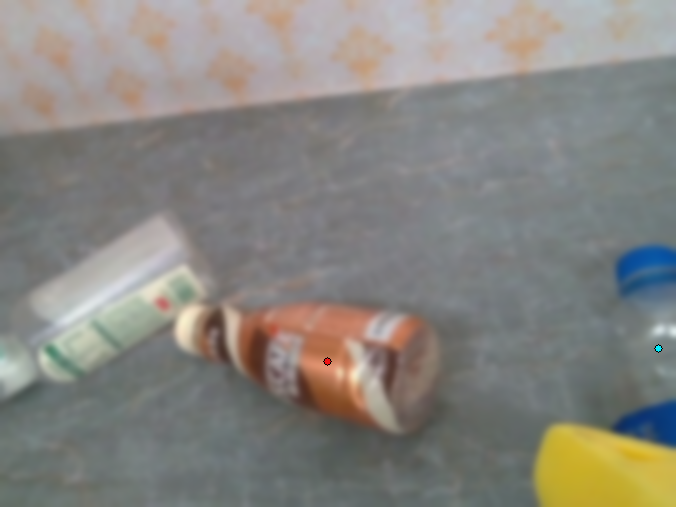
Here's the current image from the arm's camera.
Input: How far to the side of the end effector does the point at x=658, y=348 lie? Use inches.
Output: Right: 7.0 inches.
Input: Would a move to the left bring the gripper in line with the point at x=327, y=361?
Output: No.
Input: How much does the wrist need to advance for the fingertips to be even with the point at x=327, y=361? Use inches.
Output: About 5.9 inches.
